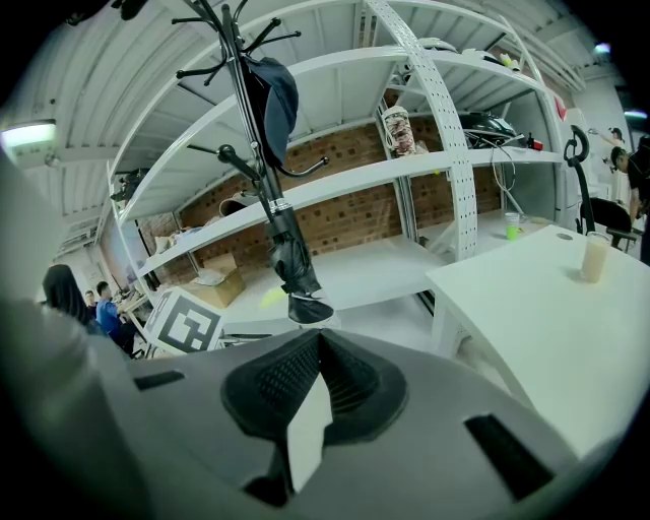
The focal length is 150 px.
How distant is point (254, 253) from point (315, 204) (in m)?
0.672

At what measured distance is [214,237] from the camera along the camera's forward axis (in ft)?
1.746

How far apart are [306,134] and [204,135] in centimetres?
61.7

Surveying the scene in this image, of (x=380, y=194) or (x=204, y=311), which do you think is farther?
(x=380, y=194)

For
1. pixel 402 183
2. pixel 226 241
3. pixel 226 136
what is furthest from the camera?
pixel 226 241

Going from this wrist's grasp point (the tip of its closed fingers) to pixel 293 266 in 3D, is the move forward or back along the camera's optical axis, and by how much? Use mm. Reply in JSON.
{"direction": "forward", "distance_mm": 181}

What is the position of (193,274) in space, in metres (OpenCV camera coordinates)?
(-1.443, 0.207, 1.383)

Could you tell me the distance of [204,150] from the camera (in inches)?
22.41

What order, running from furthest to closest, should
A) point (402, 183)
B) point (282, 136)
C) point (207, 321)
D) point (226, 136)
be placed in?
point (402, 183) > point (226, 136) > point (282, 136) > point (207, 321)

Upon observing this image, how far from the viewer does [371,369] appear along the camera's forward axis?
60 mm

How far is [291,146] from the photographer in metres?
0.918

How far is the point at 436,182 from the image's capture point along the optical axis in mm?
938

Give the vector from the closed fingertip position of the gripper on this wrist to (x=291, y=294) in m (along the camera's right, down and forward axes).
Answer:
(-0.056, 0.021, 0.182)

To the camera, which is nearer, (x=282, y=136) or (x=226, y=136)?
(x=282, y=136)

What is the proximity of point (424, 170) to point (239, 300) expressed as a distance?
3.403ft

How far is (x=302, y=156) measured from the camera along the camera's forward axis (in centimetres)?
97.4

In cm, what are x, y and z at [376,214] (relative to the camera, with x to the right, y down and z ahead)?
(37.4, -29.9, 106.2)

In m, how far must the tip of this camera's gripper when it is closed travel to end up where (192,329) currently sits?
0.130

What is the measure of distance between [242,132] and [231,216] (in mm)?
478

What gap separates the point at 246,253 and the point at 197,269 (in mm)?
644

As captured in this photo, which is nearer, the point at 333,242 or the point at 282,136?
the point at 282,136

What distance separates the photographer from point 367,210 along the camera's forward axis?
106.0cm

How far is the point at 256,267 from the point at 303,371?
1363 millimetres

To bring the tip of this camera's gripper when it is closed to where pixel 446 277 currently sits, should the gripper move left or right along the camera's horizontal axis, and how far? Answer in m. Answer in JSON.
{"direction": "right", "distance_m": 0.255}

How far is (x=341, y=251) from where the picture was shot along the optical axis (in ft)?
3.672

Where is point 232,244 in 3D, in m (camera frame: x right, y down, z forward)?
(-0.836, -0.106, 1.264)

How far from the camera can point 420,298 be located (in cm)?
99.2
